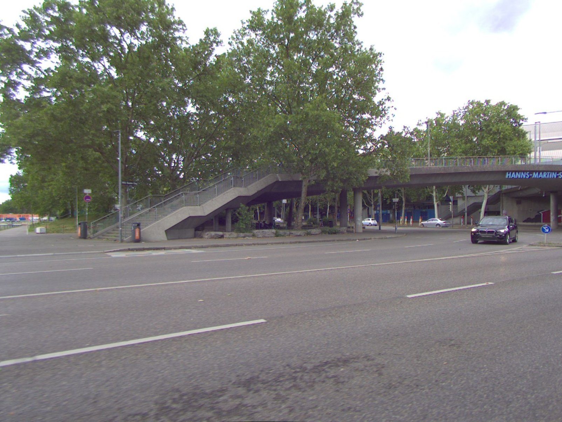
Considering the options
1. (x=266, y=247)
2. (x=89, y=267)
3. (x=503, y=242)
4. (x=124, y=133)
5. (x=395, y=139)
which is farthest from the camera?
(x=395, y=139)

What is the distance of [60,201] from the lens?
48.6 meters

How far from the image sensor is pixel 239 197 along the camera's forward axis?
2598 centimetres

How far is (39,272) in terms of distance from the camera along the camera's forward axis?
325 inches

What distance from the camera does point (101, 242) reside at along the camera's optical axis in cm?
1670

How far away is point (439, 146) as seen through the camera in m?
63.3

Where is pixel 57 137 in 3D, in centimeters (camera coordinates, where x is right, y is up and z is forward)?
(-1368, 430, 2055)

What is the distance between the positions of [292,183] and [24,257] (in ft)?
72.0

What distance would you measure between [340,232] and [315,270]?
60.2ft

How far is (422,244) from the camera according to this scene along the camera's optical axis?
1752 centimetres

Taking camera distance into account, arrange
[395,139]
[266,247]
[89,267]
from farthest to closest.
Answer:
[395,139], [266,247], [89,267]

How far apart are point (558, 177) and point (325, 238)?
105 feet

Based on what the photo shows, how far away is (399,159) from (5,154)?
29.6m

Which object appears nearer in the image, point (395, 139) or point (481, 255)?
point (481, 255)

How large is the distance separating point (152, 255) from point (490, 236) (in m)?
18.6

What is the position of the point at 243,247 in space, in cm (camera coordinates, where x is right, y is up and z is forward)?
(-171, -160, 1563)

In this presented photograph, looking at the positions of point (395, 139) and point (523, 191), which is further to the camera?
point (523, 191)

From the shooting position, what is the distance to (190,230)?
75.9 feet

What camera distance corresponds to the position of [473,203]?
71284 mm

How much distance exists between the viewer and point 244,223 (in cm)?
2469

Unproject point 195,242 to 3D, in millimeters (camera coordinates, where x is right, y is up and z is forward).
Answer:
(-4454, -1595, 17833)

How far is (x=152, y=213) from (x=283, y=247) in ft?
36.1
